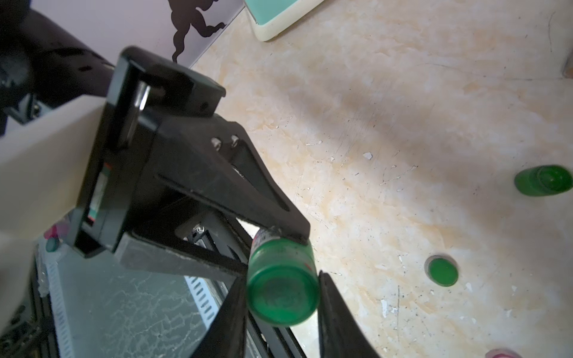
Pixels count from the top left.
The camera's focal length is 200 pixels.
Input: Does a 0.8 inches opening suffice to grasp the lid across its width? Return a boolean.
Output: False
